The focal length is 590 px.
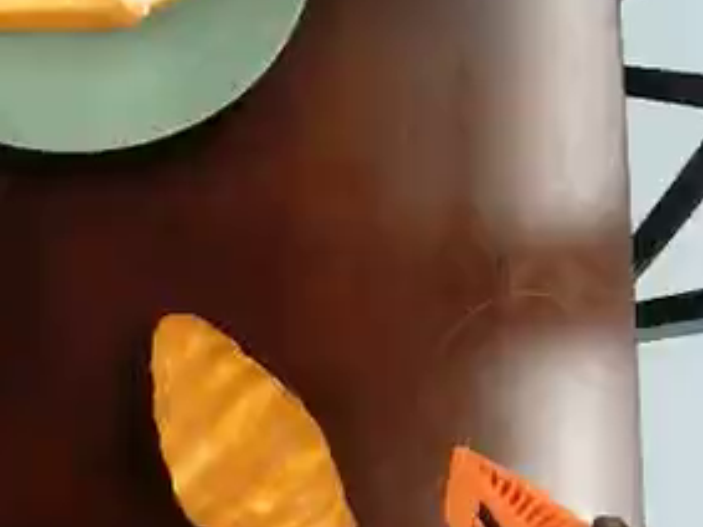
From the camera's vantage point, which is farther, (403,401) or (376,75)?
(376,75)

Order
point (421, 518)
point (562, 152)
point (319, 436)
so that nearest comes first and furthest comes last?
1. point (319, 436)
2. point (421, 518)
3. point (562, 152)

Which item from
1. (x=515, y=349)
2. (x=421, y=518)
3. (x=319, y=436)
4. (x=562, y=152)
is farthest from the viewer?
(x=562, y=152)

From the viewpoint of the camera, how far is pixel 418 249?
1.093 ft

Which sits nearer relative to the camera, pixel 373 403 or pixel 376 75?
pixel 373 403

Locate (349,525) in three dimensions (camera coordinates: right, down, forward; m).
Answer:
(0.000, 0.113, 0.251)

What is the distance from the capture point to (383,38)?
0.363 metres

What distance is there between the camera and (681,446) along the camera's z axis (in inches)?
48.48

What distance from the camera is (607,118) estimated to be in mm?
393

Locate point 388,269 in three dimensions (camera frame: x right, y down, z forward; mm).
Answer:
(18, 5, 324)

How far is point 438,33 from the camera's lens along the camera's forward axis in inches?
14.76

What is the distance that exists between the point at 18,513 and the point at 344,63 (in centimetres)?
28.6

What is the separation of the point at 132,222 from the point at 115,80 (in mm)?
73

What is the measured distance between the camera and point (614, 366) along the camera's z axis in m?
0.349

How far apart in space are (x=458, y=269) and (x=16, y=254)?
0.742 ft

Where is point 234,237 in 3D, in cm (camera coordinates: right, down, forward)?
(-5.9, -1.3, 30.2)

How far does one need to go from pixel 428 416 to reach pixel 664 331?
0.383 metres

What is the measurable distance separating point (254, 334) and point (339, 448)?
0.228 feet

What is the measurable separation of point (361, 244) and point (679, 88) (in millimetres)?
419

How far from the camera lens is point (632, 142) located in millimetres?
1374

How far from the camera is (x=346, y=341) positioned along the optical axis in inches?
12.02

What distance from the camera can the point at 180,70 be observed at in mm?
307
